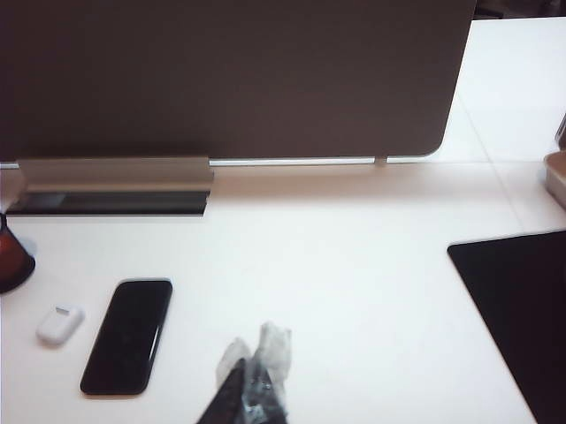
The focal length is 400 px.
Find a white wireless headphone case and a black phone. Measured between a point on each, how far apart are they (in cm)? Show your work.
White wireless headphone case: at (59, 324), depth ~ 55.0 cm
Black phone: at (129, 336), depth ~ 53.6 cm
Gap in the image plane ~ 10.1 cm
Depth gap = 55.0 - 53.6 = 1.4 cm
Total distance = sqrt(gap in the image plane**2 + depth gap**2) = sqrt(10.1**2 + 1.4**2) = 10.2 cm
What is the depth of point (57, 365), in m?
0.523
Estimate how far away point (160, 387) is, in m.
0.493
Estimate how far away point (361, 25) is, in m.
0.584
